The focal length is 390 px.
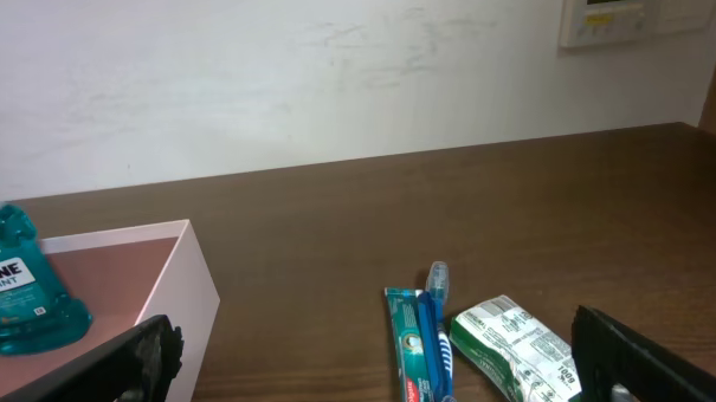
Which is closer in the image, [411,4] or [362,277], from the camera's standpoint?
[362,277]

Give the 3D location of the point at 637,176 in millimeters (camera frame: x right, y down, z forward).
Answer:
(361, -32, 491)

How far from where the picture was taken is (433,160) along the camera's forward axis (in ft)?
1.961

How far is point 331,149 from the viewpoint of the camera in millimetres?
618

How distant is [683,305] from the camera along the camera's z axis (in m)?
0.305

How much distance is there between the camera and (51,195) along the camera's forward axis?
0.630 meters

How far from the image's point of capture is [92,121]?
0.575 m

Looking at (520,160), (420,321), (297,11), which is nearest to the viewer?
(420,321)

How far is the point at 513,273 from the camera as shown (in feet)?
1.173

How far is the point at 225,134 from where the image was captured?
596mm

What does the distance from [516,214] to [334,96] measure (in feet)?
1.018

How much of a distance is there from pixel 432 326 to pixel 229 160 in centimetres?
45.2

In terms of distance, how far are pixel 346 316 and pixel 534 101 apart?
1.532 ft

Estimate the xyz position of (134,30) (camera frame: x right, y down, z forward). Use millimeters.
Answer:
(-306, -234, 517)

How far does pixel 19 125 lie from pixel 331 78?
0.477 meters

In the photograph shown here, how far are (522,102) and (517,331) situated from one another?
0.441m

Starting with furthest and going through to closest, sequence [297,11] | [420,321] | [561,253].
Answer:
[297,11] → [561,253] → [420,321]

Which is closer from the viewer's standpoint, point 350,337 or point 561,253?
point 350,337

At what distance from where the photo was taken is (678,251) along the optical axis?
0.360 m

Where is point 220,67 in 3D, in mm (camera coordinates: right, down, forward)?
(-197, -192, 547)

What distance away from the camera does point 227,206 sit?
533 mm

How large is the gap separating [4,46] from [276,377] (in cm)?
59.2
